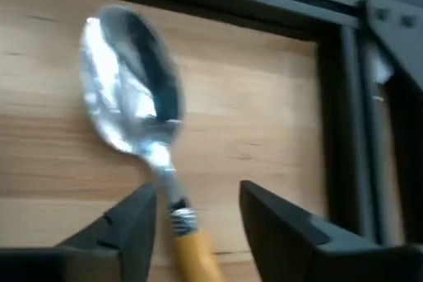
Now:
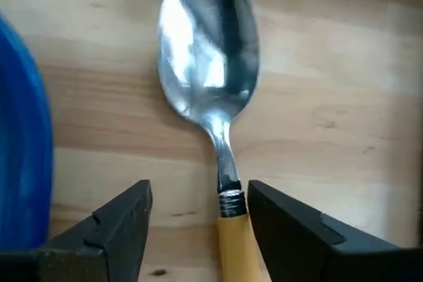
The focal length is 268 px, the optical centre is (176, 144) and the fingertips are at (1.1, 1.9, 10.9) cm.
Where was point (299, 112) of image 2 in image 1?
[218, 147]
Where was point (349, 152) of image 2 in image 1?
[265, 180]
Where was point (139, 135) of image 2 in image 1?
[67, 178]
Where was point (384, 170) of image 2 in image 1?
[297, 193]
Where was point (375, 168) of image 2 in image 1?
[289, 192]
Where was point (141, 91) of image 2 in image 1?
[67, 134]
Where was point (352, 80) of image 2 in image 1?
[259, 116]
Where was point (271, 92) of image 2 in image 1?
[193, 130]
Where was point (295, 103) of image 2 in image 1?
[214, 139]
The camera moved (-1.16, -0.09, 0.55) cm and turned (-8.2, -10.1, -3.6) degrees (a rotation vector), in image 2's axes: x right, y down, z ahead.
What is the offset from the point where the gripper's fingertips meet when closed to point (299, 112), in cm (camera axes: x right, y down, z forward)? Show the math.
Match in image 1: (218, 147)
Lens distortion: small
Corrected for the turn = (218, 147) rotated by (8.2, 10.1, 3.6) degrees = (270, 112)
Disparity in x = 270 − 299 = -29 px
Pixels from centre = 270 − 176 = 94 px
Depth = (focal length × move right − pixels from centre × move ahead) ÷ disparity = (268 × (-1.16) − 94 × 0.55) ÷ (-29) = (-310.88 − 51.7) ÷ (-29) = -362.58 ÷ (-29) = 12.5 cm
Right of the camera = (x − centre x) × depth ÷ focal length = (299 − 176) × 12.5 ÷ 268 = 5.7 cm
Down from the camera = (y − centre y) × depth ÷ focal length = (112 − 144) × 12.5 ÷ 268 = -1.5 cm
From the fingertips = (right, down, depth) − fingertips = (5.7, -1.5, 12.5) − (1.1, 1.9, 10.9) = (4.6, -3.4, 1.6) cm
Between the fingers? no
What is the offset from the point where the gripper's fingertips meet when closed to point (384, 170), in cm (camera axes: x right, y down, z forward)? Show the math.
Match in image 1: (297, 193)
Lens distortion: small, but the point shifts too little to triangulate reliably
Depth ≈ 12.2 cm
Right of the camera = (x − centre x) × depth ÷ focal length = (384 − 176) × 12.2 ÷ 268 = 9.5 cm
Down from the camera = (y − centre y) × depth ÷ focal length = (170 − 144) × 12.2 ÷ 268 = 1.2 cm
From the fingertips = (right, down, depth) − fingertips = (9.5, 1.2, 12.2) − (1.1, 1.9, 10.9) = (8.4, -0.7, 1.3) cm
Between the fingers? no
